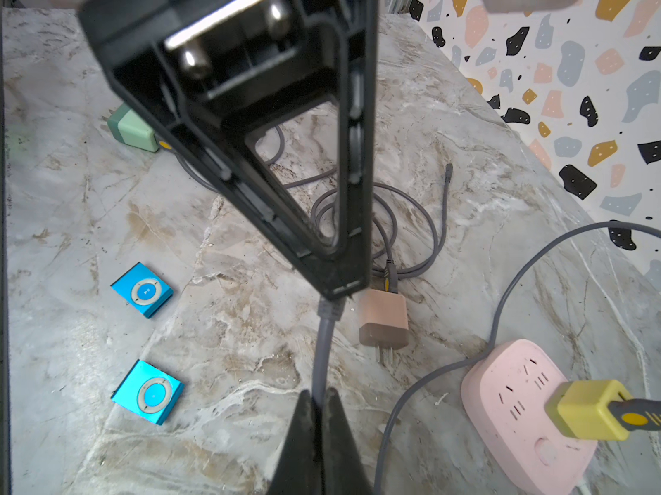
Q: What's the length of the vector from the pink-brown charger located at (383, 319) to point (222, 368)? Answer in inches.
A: 5.6
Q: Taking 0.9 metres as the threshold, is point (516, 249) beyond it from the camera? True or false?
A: False.
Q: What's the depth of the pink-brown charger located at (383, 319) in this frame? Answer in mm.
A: 253
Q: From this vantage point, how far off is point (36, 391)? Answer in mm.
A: 190
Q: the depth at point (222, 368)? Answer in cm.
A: 22.7
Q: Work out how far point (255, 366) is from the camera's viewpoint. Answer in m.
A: 0.234
